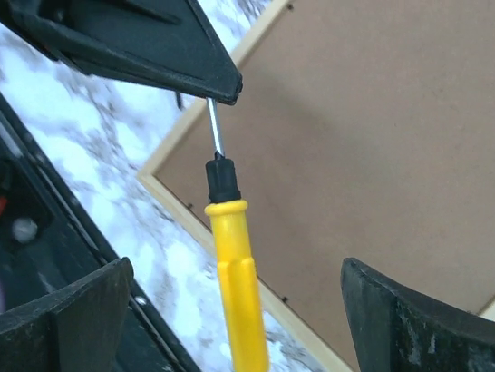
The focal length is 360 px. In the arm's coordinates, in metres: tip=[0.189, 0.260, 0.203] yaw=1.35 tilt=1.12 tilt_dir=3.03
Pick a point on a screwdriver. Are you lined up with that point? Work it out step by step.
Screwdriver: at (226, 209)
Spot straight below the gripper: (234, 266)
Offset right in the picture ≈ -0.001 m
Offset up in the picture ≈ 0.023 m
Picture right, in the arm's axes = (cos(yaw), sin(yaw)) = (cos(1.35), sin(1.35)) = (0.219, 0.976)
Picture up, in the arm's axes = (-sin(yaw), cos(yaw)) = (-0.976, 0.219)
Move = offset right × picture right + offset up × picture up = -0.001 × (0.219, 0.976) + 0.023 × (-0.976, 0.219) = (-0.023, 0.004) m
New position = tip + move = (0.189, 0.260) + (-0.023, 0.004) = (0.166, 0.264) m
Distance to move = √((-0.023)² + 0.004²) = 0.023 m
Lined up (within 0.02 m)? 0.023 ≥ 0.02, so no
